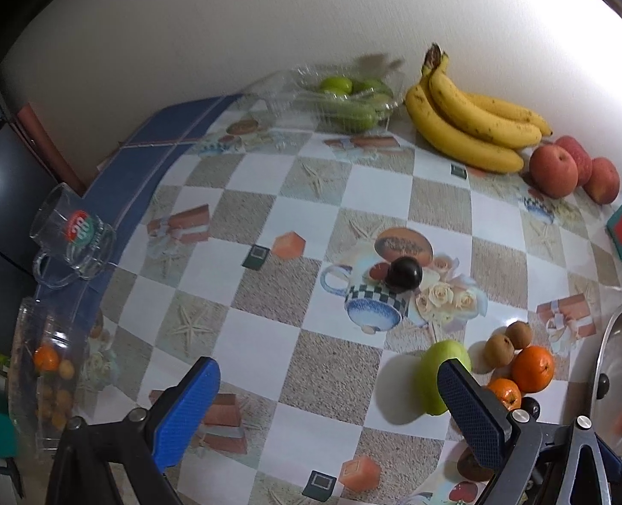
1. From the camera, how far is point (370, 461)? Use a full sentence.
Seen from the camera, point (370, 461) lies at a depth of 14.1 cm.
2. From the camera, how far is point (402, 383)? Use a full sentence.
Seen from the camera, point (402, 383) lies at a depth of 16.9 cm.
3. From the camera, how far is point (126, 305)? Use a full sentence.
Seen from the camera, point (126, 305) lies at a depth of 23.4 cm.
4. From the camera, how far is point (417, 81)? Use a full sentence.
Seen from the camera, point (417, 81) lies at a depth of 32.2 cm.
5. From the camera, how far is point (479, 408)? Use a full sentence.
Seen from the camera, point (479, 408) lies at a depth of 6.3 cm.
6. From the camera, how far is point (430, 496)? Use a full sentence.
Seen from the camera, point (430, 496) lies at a depth of 11.5 cm.
